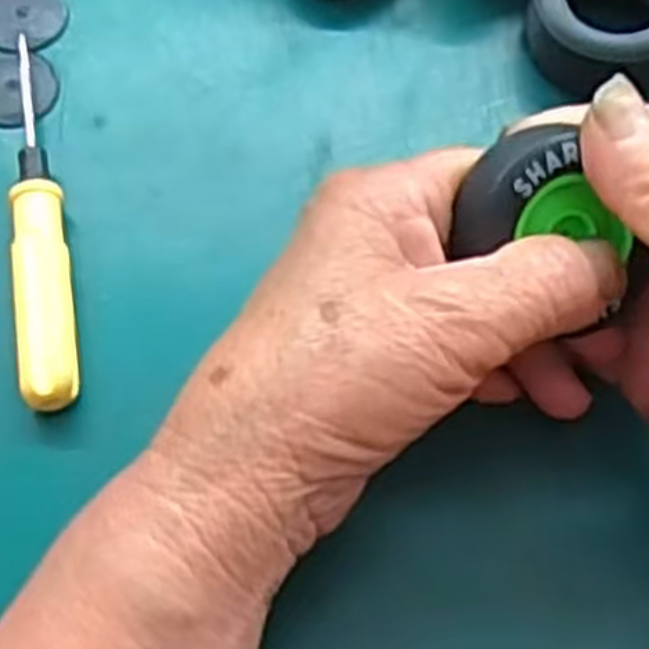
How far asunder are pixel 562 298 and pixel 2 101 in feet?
0.64

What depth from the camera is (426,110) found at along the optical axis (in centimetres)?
33.5

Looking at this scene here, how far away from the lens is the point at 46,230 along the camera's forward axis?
30.5cm

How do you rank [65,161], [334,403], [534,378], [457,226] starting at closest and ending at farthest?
[334,403] < [457,226] < [534,378] < [65,161]

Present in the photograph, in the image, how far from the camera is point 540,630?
26.8 cm

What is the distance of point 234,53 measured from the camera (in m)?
0.34

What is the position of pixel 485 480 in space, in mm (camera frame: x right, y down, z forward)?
(41, 40, 280)

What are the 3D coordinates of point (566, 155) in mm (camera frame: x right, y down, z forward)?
(55, -38, 242)

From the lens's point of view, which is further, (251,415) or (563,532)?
(563,532)

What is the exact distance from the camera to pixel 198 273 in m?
0.32

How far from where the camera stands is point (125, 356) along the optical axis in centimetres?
30.5

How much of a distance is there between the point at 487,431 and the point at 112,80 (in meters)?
0.16

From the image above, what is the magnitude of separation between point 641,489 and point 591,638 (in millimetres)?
40

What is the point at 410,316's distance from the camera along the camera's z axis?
221 mm

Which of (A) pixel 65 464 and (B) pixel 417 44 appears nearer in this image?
(A) pixel 65 464

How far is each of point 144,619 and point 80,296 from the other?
12.5cm

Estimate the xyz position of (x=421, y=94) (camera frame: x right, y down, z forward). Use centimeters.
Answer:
(3.1, -7.3, 33.7)

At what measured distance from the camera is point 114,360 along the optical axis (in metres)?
0.30

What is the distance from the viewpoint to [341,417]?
21.7 cm

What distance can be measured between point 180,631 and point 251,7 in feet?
0.71

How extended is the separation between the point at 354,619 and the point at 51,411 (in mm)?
100

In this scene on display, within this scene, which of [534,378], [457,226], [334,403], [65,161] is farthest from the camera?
[65,161]

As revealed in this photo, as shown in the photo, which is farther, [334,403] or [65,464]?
[65,464]
